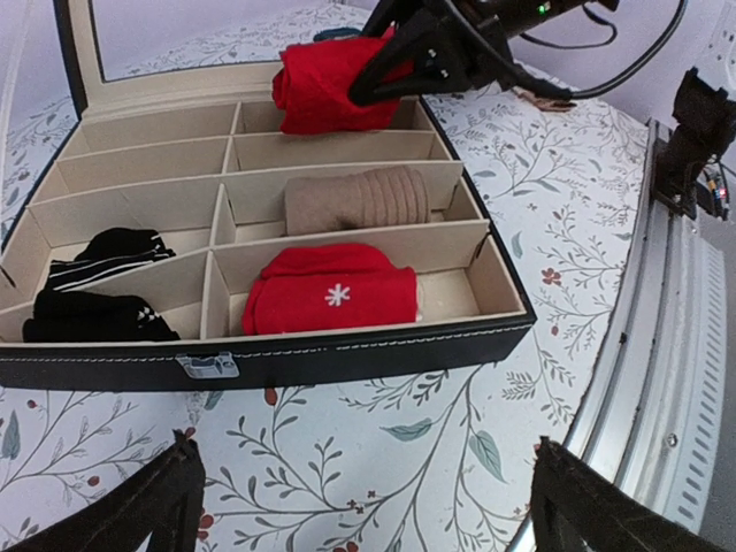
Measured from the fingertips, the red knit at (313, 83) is 20.9 centimetres away.
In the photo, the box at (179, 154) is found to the left of the gripper.
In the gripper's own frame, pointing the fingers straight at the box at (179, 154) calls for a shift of 14.4 centimetres to the left and 5.1 centimetres up.
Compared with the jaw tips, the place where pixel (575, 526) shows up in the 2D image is lower.
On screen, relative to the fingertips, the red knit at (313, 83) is higher.
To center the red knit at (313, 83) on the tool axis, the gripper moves 3.2 centimetres to the left and 9.6 centimetres up.
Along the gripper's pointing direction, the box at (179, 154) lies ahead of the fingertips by 22.3 centimetres.
